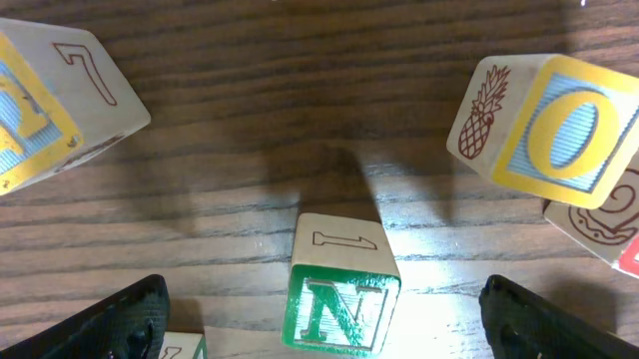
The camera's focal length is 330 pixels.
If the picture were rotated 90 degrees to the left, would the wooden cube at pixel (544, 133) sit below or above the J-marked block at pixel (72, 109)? above
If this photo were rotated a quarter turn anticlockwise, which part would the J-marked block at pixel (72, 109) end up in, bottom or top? bottom
